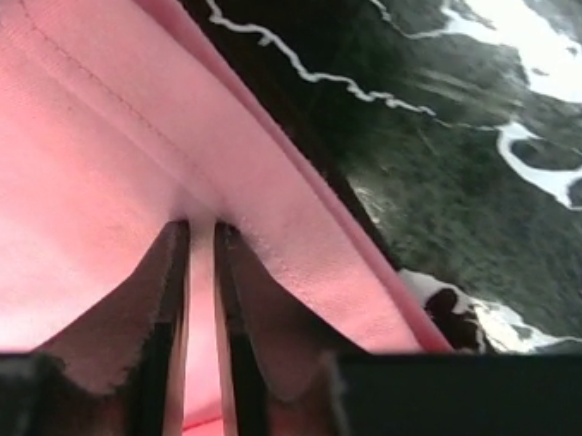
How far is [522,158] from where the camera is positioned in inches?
5.35

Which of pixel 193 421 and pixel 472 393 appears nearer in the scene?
pixel 472 393

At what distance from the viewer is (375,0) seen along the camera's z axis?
0.117 metres

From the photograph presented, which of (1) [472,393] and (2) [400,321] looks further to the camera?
(2) [400,321]

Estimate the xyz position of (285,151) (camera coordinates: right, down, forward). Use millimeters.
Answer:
(-1, -13, 133)

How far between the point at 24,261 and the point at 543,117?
0.116 meters

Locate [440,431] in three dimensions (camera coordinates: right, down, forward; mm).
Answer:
(7, 10, 34)

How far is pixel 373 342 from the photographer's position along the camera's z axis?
0.526ft

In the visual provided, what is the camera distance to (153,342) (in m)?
0.086

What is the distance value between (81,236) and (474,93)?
3.45 inches

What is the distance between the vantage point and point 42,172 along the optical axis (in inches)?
5.40

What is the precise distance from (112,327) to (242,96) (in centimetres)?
5.6

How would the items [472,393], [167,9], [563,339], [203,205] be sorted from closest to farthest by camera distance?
[472,393] → [167,9] → [203,205] → [563,339]

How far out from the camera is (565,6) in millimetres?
117

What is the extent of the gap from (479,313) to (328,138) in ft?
0.191

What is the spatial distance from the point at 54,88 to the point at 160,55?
0.023 metres

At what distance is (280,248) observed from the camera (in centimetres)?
14.6

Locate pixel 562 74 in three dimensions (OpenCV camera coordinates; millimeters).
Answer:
(48, -26, 125)

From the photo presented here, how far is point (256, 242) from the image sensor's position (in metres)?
0.145

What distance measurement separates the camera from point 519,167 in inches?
5.41

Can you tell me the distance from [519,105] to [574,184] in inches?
0.86

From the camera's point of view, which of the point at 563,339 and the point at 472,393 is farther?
the point at 563,339

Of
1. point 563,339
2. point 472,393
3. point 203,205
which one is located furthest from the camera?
point 563,339
